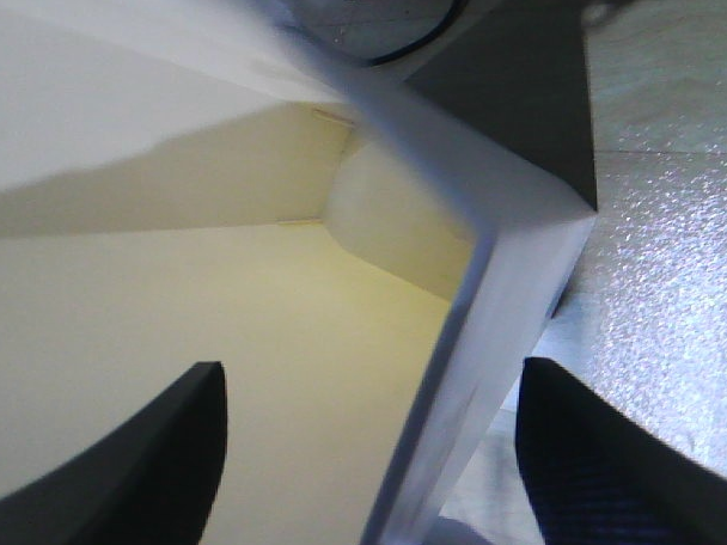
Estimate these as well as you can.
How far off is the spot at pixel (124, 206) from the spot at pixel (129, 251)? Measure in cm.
Roughly 4.3 centimeters.
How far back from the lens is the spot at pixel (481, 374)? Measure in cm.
Its depth is about 20.1 centimeters.
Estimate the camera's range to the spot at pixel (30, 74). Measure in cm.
Estimated at 30.9 centimeters.
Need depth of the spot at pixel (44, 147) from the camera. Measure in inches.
It's about 13.6 inches away.
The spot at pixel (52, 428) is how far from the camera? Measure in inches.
That's 10.0 inches.
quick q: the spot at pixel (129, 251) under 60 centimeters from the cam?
Yes
